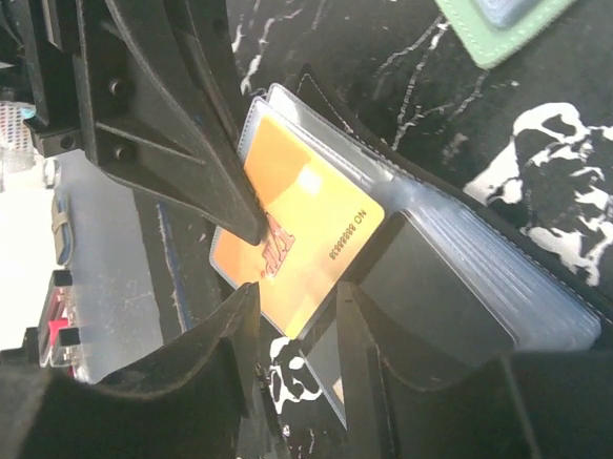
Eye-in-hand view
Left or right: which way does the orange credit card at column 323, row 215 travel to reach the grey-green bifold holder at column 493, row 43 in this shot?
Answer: right
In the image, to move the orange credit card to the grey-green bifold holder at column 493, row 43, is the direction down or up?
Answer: up
